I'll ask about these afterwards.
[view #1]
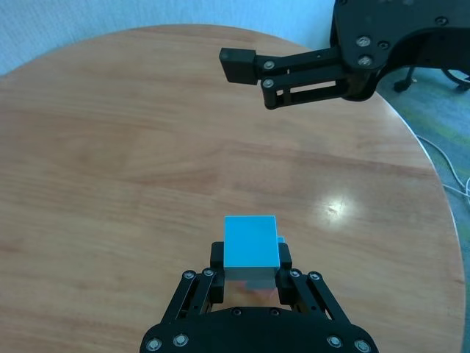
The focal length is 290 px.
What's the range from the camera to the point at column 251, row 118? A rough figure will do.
Roughly 0.36 meters.
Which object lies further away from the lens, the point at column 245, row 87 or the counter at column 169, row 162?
The point at column 245, row 87.
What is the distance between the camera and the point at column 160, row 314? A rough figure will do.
Roughly 0.24 meters.
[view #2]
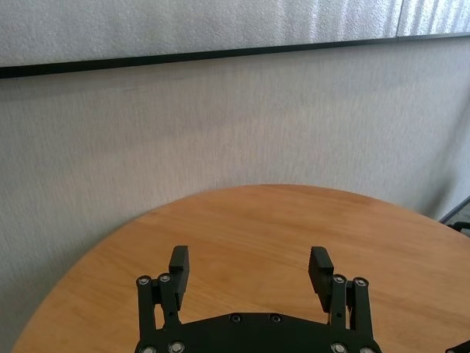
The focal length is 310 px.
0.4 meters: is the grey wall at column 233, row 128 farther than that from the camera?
Yes.
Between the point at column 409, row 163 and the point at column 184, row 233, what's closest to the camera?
The point at column 184, row 233.
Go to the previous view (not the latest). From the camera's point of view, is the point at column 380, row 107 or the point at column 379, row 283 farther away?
The point at column 380, row 107.
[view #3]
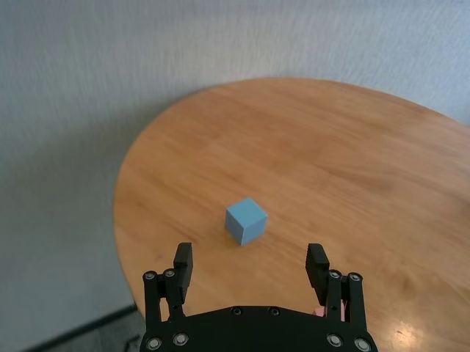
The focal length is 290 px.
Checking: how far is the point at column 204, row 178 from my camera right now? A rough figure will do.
Roughly 0.36 meters.
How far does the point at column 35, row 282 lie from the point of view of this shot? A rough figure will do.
Roughly 0.67 meters.
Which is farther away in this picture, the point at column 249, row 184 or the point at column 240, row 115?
The point at column 240, row 115.
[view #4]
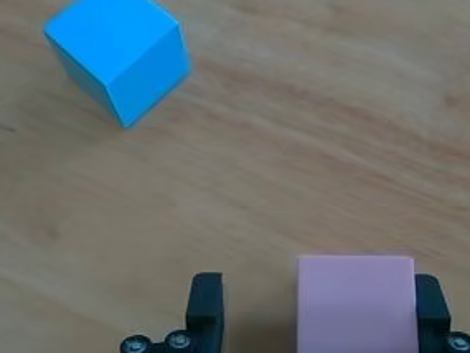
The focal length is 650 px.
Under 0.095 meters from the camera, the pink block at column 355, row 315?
No.
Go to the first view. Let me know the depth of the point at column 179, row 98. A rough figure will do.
Roughly 0.37 meters.
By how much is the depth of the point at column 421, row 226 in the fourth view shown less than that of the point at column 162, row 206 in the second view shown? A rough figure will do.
0.33 meters.
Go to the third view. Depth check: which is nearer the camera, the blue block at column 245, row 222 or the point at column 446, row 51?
The blue block at column 245, row 222.
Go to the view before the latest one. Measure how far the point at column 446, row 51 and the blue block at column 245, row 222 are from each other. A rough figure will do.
Roughly 0.92 meters.
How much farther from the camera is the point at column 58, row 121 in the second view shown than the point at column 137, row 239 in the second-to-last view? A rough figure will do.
0.10 meters.
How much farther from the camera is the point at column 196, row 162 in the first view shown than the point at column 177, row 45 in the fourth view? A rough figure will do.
0.12 meters.
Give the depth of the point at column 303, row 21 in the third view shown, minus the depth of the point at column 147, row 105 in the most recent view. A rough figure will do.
0.33 meters.
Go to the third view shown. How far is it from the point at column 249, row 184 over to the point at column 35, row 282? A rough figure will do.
Roughly 0.62 meters.
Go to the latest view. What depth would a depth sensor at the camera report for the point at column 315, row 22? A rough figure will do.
Roughly 0.23 meters.
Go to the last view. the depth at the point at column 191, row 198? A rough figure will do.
Roughly 0.21 meters.
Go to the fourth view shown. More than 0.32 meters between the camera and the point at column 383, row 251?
No.
